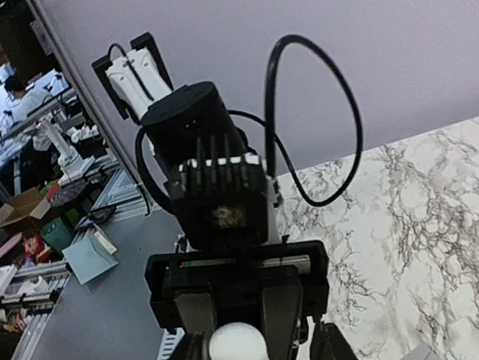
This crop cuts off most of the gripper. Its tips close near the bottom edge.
the depth at the white cap located at (x=236, y=347)? I need it in cm. A rough figure will do. Answer in a sentence.
Answer:
That's 10 cm.
